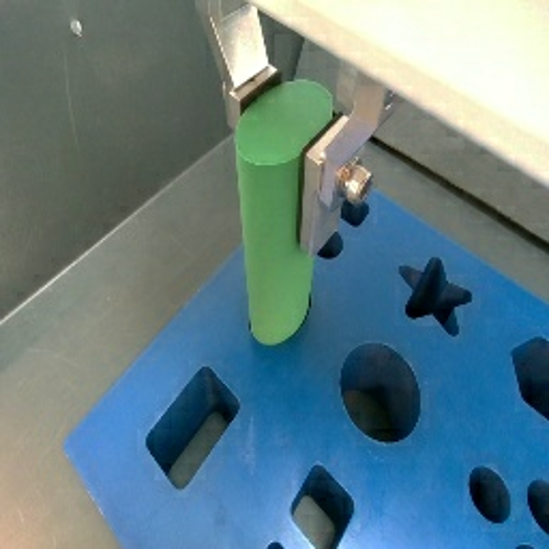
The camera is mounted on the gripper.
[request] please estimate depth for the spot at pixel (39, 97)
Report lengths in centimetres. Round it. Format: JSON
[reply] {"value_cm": 24}
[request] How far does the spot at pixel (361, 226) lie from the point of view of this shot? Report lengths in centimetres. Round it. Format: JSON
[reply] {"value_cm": 24}
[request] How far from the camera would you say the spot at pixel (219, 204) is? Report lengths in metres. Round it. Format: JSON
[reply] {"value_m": 0.32}
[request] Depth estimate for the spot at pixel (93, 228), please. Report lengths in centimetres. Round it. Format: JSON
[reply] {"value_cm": 29}
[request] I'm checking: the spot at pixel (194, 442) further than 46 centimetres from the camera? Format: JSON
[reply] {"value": false}
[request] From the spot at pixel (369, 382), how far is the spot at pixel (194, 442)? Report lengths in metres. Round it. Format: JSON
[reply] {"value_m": 0.12}
